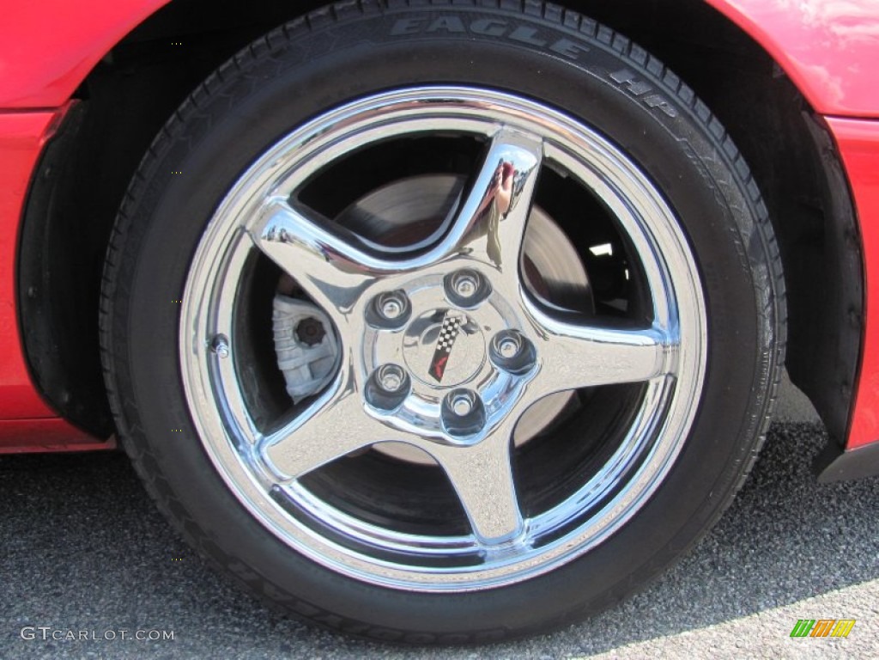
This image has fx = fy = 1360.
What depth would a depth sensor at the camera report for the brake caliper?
I'd estimate 4.3ft.
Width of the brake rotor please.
It measures about 0.9ft.
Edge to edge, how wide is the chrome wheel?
I'd put it at 1.5ft.
